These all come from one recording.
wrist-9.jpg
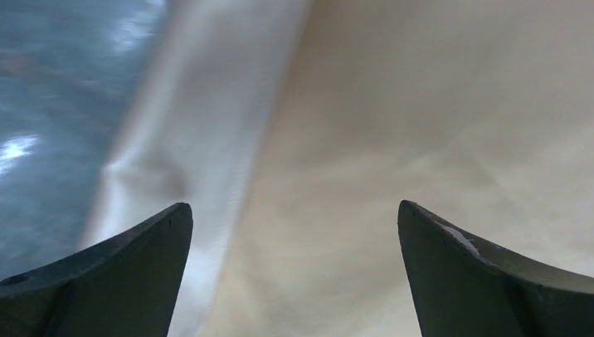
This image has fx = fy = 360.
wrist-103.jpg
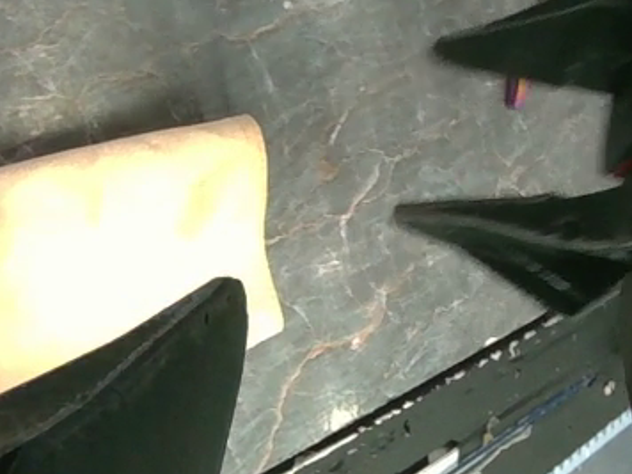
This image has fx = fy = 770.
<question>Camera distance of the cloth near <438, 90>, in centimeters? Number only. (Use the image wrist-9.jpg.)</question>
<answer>14.6</answer>
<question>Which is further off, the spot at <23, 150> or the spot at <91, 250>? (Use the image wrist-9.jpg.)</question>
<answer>spot at <23, 150></answer>
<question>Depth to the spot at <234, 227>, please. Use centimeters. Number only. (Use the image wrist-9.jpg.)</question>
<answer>18.0</answer>
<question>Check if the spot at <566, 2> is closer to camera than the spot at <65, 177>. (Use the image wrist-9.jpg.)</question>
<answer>Yep.</answer>
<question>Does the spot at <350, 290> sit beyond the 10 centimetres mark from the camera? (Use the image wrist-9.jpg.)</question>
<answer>Yep.</answer>
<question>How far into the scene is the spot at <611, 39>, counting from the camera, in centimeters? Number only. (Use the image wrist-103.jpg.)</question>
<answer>27.5</answer>
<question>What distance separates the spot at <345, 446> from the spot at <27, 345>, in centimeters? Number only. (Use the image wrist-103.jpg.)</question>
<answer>18.1</answer>
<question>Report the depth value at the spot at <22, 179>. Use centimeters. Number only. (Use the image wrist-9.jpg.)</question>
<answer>15.9</answer>
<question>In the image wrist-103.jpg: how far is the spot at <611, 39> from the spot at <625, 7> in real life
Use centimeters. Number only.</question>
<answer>1.9</answer>
